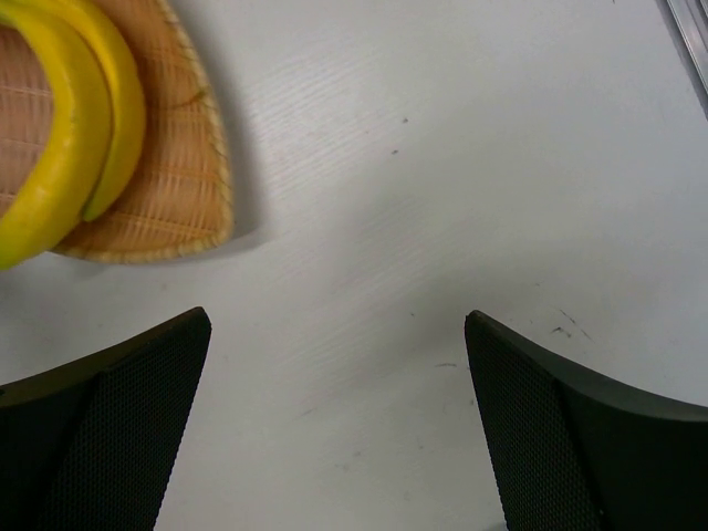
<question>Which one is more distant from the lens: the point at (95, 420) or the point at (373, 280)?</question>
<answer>the point at (373, 280)</answer>
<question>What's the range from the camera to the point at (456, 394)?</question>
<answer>0.329 m</answer>
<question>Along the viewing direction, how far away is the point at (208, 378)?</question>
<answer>0.343 m</answer>
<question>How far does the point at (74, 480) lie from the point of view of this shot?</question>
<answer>0.079 m</answer>
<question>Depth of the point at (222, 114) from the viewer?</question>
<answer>0.306 m</answer>
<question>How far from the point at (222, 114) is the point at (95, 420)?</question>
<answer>0.265 m</answer>
